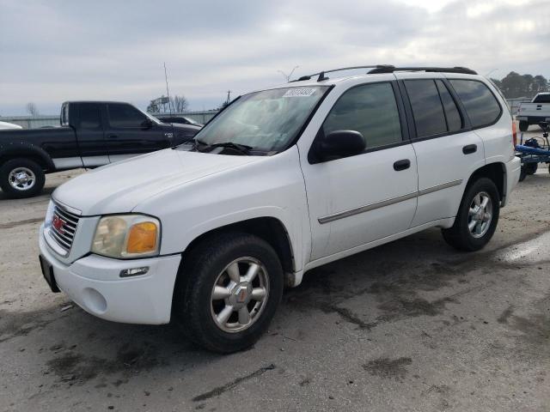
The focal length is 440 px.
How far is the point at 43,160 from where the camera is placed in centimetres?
861

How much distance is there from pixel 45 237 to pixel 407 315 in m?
2.70

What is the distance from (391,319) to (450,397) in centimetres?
90

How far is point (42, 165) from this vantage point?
28.5ft

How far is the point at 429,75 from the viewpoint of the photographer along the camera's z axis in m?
4.16

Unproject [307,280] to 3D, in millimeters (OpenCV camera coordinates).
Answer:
(295, 680, 4039)

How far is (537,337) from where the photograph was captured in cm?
299

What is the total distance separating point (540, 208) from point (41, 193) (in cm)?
909

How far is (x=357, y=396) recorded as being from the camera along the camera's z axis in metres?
2.45

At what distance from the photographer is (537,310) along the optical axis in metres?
3.37

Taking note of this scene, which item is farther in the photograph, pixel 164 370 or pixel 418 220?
pixel 418 220

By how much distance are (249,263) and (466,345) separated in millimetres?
1525

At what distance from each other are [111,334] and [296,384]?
1.46 metres

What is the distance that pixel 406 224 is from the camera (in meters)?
3.86

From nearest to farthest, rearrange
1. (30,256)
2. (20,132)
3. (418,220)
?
(418,220) < (30,256) < (20,132)

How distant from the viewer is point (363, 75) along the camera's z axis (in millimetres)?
3689

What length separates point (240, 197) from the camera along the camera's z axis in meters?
2.75

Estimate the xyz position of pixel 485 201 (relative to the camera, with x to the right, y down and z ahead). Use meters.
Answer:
(2.17, -0.05, 4.55)

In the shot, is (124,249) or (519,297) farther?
(519,297)

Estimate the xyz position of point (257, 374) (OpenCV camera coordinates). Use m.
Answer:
(-0.11, 1.02, 2.68)

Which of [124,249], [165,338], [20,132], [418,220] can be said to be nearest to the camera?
[124,249]

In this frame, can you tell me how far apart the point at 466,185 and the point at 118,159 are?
7.24 m

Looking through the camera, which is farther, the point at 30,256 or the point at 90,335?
the point at 30,256
